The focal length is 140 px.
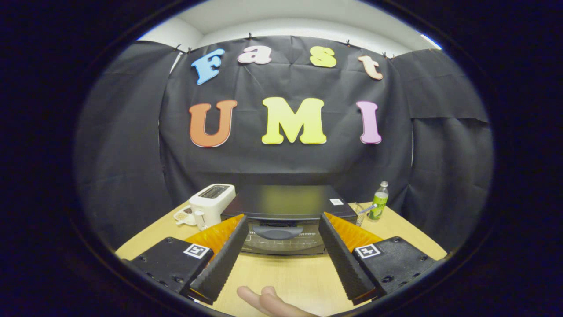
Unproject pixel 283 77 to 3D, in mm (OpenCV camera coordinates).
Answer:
(-10, -568, 699)

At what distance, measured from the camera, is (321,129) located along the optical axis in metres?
0.712

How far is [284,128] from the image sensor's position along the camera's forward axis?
0.706 metres

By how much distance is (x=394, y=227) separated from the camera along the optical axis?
390 millimetres

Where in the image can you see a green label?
(378, 201)

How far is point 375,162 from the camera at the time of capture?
72.5cm

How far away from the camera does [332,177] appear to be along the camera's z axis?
717 mm

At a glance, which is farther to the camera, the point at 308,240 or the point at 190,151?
the point at 190,151

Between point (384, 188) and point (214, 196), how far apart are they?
613 millimetres

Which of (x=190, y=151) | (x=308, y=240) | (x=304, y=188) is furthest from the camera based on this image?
(x=190, y=151)

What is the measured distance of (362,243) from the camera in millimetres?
75

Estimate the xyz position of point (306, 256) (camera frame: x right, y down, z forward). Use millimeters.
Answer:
(63, 326, 327)

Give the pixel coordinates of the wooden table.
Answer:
(286, 273)

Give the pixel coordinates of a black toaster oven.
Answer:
(288, 202)

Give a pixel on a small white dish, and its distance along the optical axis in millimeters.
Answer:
[184,215], 441 millimeters

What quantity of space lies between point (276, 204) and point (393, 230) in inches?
19.79

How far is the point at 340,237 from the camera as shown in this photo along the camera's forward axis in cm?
9.0

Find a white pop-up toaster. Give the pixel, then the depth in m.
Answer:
(212, 204), 0.371 m

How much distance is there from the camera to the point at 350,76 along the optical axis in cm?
70.2

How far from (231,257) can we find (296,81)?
893mm

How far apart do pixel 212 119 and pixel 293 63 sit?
2.096 feet

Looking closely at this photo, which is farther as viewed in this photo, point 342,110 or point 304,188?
point 342,110
